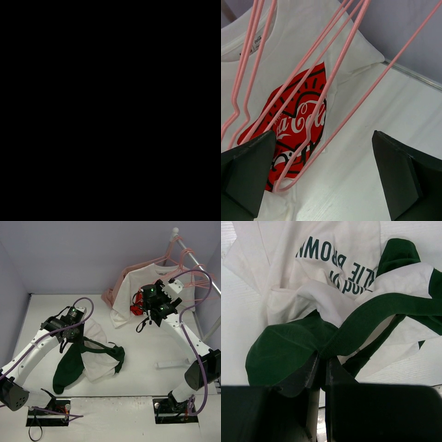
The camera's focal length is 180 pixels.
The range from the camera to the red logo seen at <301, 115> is 17 inches.
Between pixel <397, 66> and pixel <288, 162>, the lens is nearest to pixel <288, 162>.
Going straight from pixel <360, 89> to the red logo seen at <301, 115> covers 7 inches.
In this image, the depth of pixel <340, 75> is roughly 20 inches.
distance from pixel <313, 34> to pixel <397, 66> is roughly 11 inches
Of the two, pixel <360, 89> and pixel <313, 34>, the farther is pixel <360, 89>.
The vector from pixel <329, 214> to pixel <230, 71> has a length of 13 inches.
